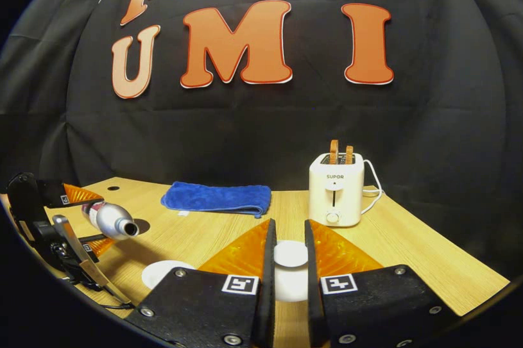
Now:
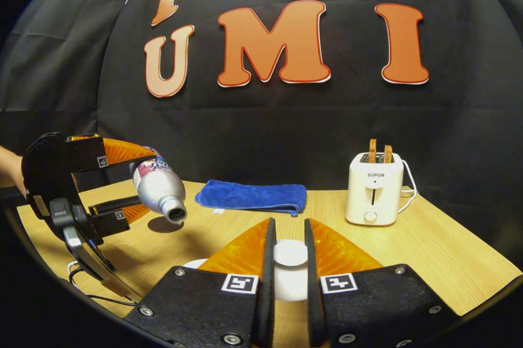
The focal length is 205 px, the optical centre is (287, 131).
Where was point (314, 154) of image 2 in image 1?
[276, 155]
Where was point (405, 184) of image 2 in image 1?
[369, 184]
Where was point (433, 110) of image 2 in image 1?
[397, 110]
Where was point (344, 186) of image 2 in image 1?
[306, 188]
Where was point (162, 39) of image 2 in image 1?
[129, 39]
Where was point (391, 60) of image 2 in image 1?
[354, 60]
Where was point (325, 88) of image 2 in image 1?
[286, 89]
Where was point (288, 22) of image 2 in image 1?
[252, 22]
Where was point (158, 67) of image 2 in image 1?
[124, 68]
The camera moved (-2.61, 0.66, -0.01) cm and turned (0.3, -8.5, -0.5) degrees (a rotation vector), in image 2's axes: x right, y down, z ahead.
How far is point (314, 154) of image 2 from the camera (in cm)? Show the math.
Match in image 1: (276, 155)
Lens distortion: small
With the camera's turn undone = (276, 155) rotated by (-0.3, 8.5, 0.5) degrees = (306, 156)
Shift in x = 306 - 314 = -8 px, too small to triangulate
Depth ≈ 63.5 cm
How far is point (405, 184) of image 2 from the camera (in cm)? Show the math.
Match in image 1: (369, 184)
Lens distortion: too large to triangulate
Depth ≈ 58.9 cm
